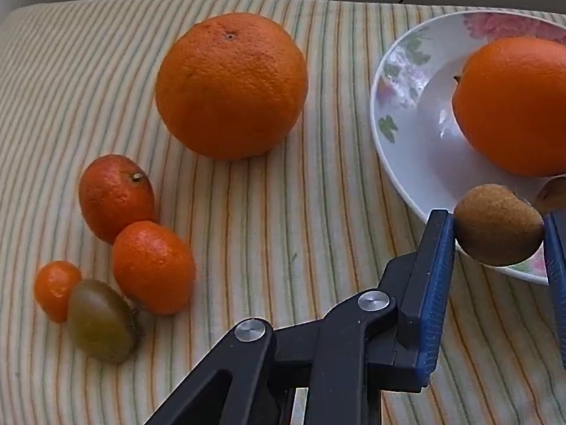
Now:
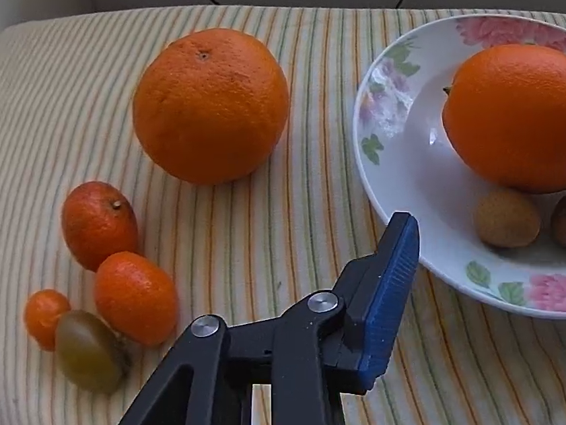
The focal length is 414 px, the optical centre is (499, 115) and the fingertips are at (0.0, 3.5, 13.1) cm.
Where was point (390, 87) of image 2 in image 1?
[403, 73]
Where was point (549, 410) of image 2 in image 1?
[550, 378]
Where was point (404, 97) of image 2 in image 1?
[415, 83]
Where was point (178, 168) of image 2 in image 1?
[200, 142]
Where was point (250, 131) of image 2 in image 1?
[273, 108]
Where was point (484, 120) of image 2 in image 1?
[493, 106]
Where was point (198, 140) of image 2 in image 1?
[222, 115]
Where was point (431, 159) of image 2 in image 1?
[441, 141]
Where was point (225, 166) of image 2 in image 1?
[247, 141]
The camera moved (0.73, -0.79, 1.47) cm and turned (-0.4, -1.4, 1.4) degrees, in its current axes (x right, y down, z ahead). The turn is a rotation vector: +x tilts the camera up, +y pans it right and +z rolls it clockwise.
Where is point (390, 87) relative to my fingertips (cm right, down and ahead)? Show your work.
Same point in image 1: (403, 73)
Lens distortion: small
Corrected for the turn = (403, 73) rotated by (0.4, 1.4, -1.4) degrees = (413, 73)
Disparity in x = 413 - 390 = 23 px
Pixels from centre = 413 - 499 = -86 px
Depth = (focal length × move right - pixels from centre × move ahead) / disparity = (414 × 0.73 - (-86) × 1.47) / 23 = (302.22 - (-126.42)) / 23 = 428.64 / 23 = 18.6 cm
Right of the camera = (x - centre x) × depth / focal length = (390 - 499) × 18.6 / 414 = -4.9 cm
Down from the camera = (y - centre y) × depth / focal length = (87 - 115) × 18.6 / 414 = -1.3 cm
From the fingertips = (right, down, depth) - fingertips = (-4.9, -1.3, 18.6) - (0.0, 3.5, 13.1) = (-4.9, -4.8, 5.5) cm
Between the fingers? no
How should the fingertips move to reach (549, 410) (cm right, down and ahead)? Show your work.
Same point in image 1: (550, 378)
Lens distortion: too large to triangulate
Depth ≈ 12.6 cm
Right of the camera ≈ 1.9 cm
Down from the camera ≈ 11.1 cm
From the fingertips = (right, down, depth) - fingertips = (1.9, 11.1, 12.6) - (0.0, 3.5, 13.1) = (1.9, 7.6, -0.5) cm
Between the fingers? no
